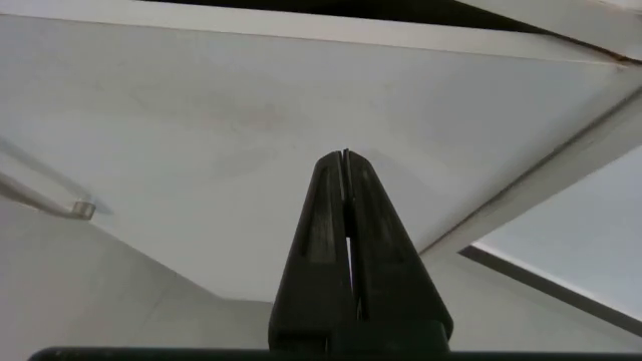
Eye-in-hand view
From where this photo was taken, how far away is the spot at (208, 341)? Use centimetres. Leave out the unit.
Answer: 71.5
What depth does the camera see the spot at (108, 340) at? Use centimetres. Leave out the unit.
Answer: 71.3
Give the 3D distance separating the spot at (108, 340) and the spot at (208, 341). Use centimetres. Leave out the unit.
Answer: 21.8
